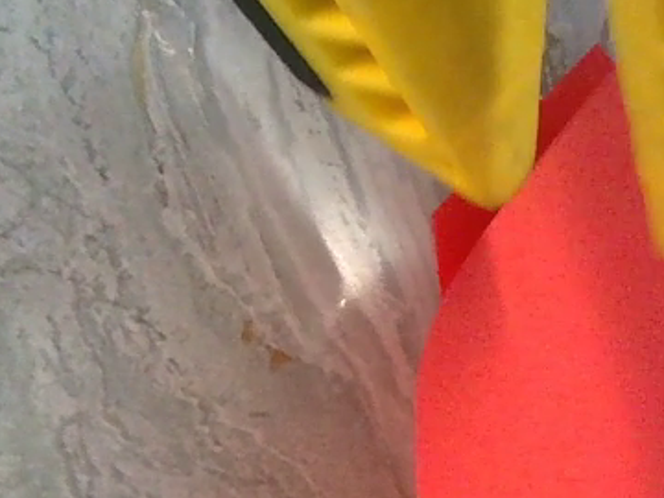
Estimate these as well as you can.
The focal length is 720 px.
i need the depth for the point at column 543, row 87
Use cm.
Approximately 20.3 centimetres.
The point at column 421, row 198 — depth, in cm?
Approximately 17.1 centimetres.
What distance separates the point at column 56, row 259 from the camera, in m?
Approximately 0.132 metres.
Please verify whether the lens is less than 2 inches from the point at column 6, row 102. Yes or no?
No.
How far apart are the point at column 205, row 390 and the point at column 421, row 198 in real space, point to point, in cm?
Approximately 6.9 centimetres.
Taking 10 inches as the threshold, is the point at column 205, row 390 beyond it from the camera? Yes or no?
No.
